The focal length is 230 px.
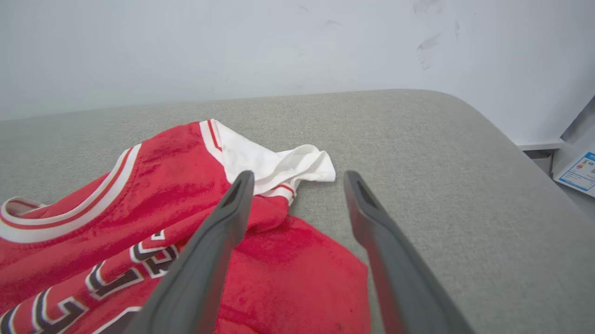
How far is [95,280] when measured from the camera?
140 mm

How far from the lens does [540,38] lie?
1.489 ft

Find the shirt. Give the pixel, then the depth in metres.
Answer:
(186,195), 0.196 metres

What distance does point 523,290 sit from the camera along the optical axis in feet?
0.476

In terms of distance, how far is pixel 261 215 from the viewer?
0.166 meters

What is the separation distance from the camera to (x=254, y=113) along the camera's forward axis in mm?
321

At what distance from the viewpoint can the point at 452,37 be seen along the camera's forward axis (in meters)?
0.457

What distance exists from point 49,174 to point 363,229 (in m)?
0.341

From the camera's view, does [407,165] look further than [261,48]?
No

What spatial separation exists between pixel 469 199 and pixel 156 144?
29.9cm

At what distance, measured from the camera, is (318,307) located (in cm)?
13.0

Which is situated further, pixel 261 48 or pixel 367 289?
pixel 261 48

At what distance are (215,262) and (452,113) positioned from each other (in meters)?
0.356

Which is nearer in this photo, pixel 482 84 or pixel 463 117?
pixel 463 117

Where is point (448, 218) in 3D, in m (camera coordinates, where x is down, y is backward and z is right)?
(0.045, -0.185, 0.126)

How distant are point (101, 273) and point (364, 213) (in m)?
0.170

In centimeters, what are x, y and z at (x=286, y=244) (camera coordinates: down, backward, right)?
(5.8, -16.5, -0.7)

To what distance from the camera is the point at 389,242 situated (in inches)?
2.84
